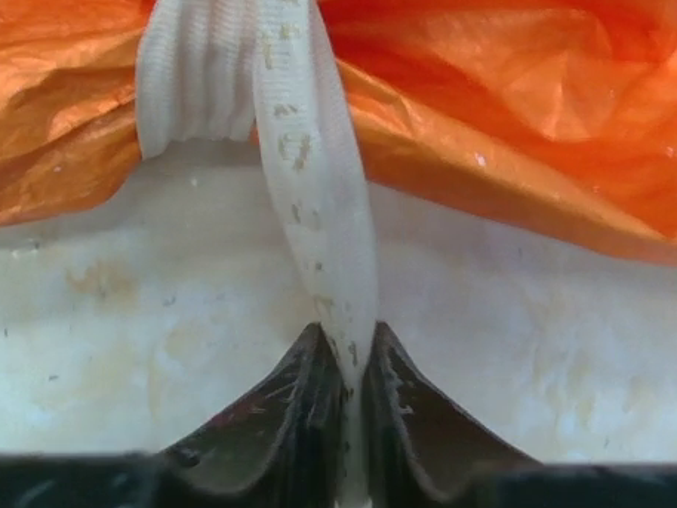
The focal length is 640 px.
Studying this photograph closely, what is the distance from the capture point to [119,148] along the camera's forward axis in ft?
0.45

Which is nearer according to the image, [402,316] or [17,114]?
[17,114]

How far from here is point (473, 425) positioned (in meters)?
0.09

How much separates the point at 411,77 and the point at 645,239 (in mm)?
66

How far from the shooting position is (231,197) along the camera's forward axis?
0.16 m

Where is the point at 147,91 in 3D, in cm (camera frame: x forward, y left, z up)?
(12.8, 3.8, 3.2)

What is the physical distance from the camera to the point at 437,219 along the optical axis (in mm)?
174

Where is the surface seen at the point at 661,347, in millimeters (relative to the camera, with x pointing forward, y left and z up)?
(199, -103, -30)

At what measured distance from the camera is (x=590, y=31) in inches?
6.16

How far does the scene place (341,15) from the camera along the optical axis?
150 millimetres

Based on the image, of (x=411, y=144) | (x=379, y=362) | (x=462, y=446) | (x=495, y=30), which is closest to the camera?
(x=462, y=446)

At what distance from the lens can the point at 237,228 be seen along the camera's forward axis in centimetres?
15.8

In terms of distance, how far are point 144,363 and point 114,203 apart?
0.124 ft

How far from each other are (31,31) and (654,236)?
0.460 feet

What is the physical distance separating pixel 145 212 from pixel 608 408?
0.478ft

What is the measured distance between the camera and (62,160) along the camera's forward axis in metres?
0.13

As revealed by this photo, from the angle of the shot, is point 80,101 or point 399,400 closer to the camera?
point 399,400

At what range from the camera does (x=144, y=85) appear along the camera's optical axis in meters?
0.13

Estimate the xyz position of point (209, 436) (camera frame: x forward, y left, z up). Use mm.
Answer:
(84, 17, -24)

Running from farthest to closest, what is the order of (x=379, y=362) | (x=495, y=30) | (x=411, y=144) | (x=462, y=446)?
1. (x=495, y=30)
2. (x=411, y=144)
3. (x=379, y=362)
4. (x=462, y=446)

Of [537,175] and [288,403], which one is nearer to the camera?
[288,403]

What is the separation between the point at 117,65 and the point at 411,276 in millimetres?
88

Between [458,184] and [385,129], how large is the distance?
2.3cm
